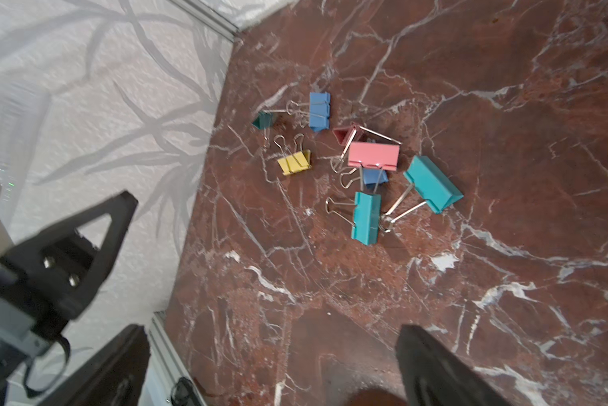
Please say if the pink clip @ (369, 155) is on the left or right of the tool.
Right

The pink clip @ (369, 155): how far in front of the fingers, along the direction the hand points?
0.217 m

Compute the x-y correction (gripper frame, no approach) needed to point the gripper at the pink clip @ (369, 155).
Right 0.106 m, down 0.021 m

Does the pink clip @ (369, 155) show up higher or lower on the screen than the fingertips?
Higher

